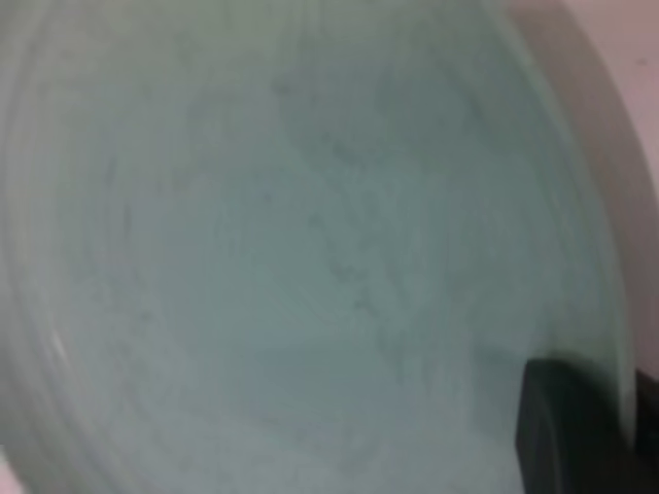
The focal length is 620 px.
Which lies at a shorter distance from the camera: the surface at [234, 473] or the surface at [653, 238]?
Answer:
the surface at [653, 238]
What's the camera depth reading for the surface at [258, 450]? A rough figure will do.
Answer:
approximately 18 cm
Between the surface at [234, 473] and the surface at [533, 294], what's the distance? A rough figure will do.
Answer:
approximately 10 cm
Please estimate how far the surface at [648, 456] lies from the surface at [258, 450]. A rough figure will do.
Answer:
approximately 10 cm
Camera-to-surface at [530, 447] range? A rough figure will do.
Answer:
approximately 11 cm
